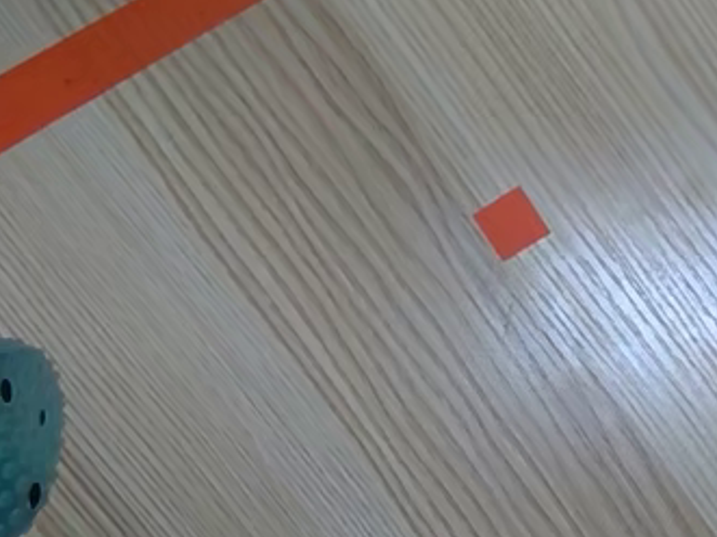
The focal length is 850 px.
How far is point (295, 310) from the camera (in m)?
0.272
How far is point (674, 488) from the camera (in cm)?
29.6
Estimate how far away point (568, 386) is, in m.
0.291
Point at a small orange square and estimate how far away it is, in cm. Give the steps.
Location: (512, 224)
Opposite edges: (487, 238), (536, 209)
Size in pixels = √((536 - 487)² + (238 - 209)²) = 57 px
True size ≈ 2.0 cm
Depth = focal length · true size / size in pixels = 850 · 2.0 / 57 = 29.8 cm
